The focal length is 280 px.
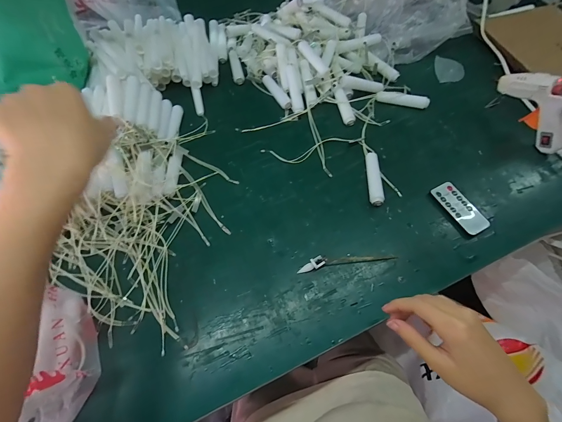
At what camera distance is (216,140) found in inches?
19.05

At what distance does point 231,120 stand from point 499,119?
488 millimetres

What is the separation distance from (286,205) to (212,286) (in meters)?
0.157

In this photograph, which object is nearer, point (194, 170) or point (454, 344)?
point (454, 344)

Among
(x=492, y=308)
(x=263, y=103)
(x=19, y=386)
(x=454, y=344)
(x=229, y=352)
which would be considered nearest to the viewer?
(x=19, y=386)

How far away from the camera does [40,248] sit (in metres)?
0.200

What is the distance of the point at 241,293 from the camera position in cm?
36.2

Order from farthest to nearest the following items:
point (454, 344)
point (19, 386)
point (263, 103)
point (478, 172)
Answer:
1. point (263, 103)
2. point (478, 172)
3. point (454, 344)
4. point (19, 386)

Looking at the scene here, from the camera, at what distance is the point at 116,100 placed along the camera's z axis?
0.424 meters

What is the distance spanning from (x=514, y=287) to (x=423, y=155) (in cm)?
37.3

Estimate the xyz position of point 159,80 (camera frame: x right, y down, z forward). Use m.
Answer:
(-0.231, -0.247, 0.531)

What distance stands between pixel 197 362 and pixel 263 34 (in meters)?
0.587

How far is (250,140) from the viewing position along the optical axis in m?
0.484

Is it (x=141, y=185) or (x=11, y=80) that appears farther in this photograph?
(x=11, y=80)

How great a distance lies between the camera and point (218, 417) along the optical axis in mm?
845

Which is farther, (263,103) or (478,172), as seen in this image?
(263,103)

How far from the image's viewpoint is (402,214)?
1.346ft

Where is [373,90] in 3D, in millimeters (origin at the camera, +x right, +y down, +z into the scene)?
(174, -226, 526)

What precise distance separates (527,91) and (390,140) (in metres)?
0.214

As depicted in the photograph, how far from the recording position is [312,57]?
0.523 metres

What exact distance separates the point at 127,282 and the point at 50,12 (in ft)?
1.440

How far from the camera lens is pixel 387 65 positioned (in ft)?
1.787

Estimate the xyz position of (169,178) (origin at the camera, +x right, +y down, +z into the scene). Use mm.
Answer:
(-172, -50, 433)
